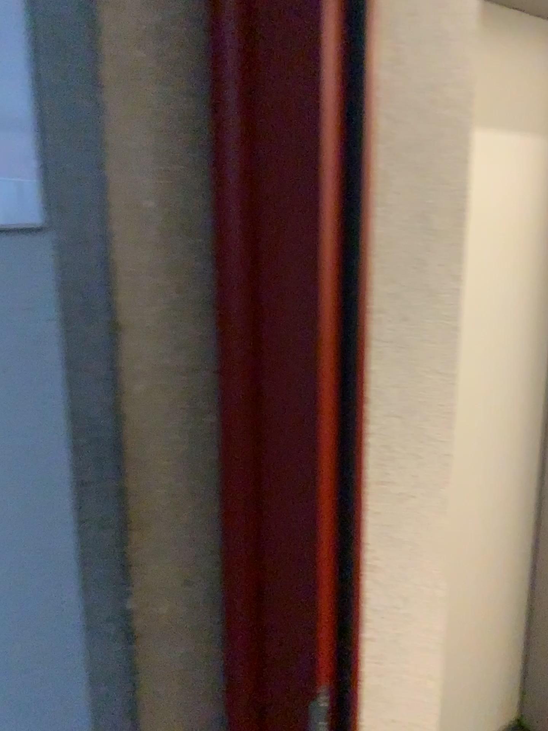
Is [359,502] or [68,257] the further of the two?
[359,502]

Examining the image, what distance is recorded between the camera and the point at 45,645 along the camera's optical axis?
633mm

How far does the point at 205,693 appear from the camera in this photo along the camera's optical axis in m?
0.53

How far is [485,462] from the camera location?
163 centimetres

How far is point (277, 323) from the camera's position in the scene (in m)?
0.49

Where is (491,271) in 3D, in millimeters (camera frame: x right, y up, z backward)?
(553, 218, -1535)

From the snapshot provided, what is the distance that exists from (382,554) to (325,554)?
7.8 inches

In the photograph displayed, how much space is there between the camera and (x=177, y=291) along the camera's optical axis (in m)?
0.45

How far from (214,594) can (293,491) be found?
12 centimetres

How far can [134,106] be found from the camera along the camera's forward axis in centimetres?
44

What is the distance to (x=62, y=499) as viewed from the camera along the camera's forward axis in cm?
58

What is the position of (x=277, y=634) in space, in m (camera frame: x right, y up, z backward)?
(0.00, -0.25, -0.55)

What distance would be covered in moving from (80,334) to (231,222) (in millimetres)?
150

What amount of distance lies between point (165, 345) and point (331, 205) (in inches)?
6.8

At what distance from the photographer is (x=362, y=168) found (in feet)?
1.57

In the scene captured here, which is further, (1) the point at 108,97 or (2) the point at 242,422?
(2) the point at 242,422

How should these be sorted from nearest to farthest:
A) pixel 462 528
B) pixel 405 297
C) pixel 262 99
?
pixel 262 99 → pixel 405 297 → pixel 462 528

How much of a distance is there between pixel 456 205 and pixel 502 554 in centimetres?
134

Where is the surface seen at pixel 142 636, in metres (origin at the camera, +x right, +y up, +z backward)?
(-0.11, -0.24, -0.52)

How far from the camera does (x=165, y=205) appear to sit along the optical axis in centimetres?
44

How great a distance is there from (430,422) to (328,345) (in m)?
0.29

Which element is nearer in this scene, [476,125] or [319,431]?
[319,431]

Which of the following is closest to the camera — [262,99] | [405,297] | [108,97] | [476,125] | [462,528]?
[108,97]
